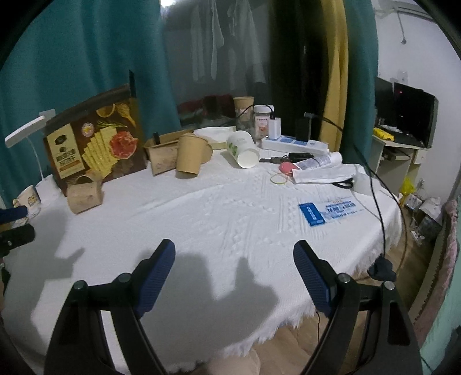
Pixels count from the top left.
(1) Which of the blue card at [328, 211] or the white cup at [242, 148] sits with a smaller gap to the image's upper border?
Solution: The white cup
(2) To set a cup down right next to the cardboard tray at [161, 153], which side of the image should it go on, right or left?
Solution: Left
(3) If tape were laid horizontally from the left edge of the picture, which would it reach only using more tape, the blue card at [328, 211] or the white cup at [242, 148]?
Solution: The blue card
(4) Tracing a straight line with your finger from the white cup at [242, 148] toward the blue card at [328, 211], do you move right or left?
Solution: Right
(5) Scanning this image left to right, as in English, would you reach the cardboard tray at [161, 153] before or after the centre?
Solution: Before
